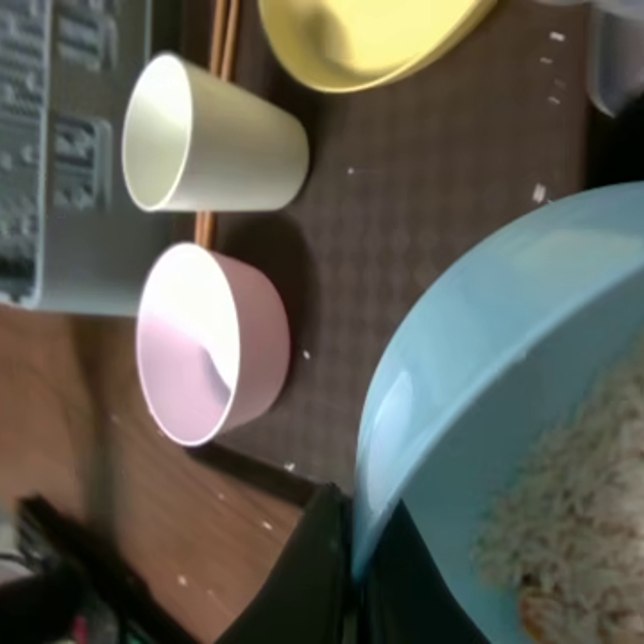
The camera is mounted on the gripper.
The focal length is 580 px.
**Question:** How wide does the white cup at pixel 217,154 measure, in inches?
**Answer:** 2.6 inches

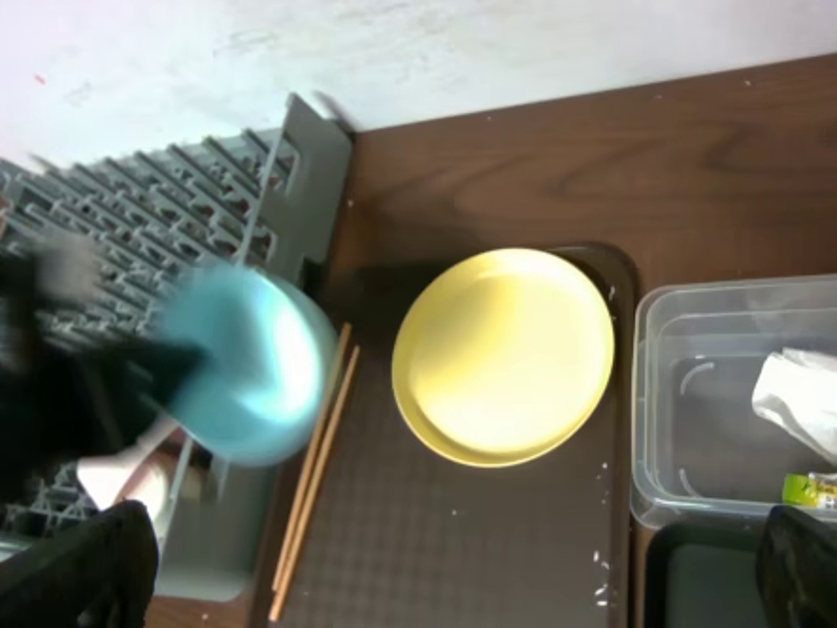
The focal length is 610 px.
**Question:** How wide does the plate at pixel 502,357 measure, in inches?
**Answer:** 7.3 inches

